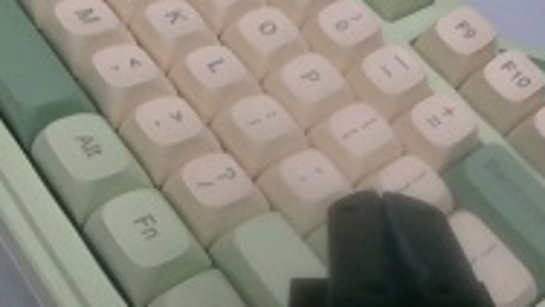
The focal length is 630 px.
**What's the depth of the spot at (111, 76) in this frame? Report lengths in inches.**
6.0 inches

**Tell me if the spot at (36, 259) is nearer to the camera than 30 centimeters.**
yes

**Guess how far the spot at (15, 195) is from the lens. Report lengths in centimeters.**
13.8 centimeters

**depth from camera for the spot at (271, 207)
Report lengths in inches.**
5.5 inches

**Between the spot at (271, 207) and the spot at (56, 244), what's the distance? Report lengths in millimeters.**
45 millimeters

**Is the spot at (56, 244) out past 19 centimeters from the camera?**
no

